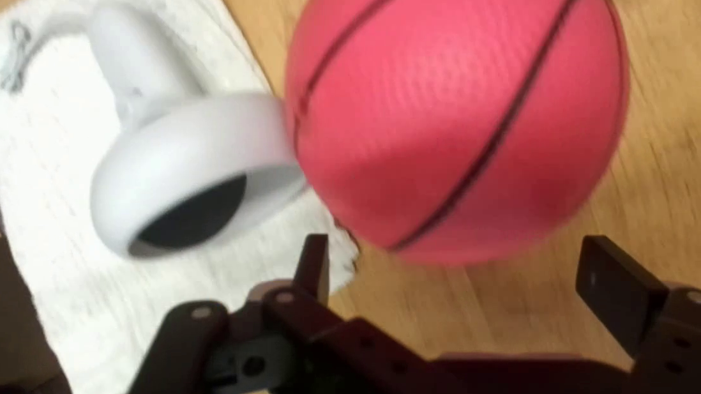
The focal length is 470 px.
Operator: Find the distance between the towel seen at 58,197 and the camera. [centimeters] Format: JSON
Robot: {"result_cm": 27.8}
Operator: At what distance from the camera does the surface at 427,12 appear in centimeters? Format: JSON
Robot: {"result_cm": 12.7}
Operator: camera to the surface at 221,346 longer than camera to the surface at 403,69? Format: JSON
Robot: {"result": false}
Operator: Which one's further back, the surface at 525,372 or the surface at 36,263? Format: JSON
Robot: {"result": "surface at 36,263"}
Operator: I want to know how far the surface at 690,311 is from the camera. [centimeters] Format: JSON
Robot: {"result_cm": 10.9}
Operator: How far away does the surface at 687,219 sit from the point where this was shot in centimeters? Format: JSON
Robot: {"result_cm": 21.6}
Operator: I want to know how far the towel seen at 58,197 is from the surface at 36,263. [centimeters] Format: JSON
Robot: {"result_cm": 4.3}
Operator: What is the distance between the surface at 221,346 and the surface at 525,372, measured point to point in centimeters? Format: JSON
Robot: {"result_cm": 6.4}
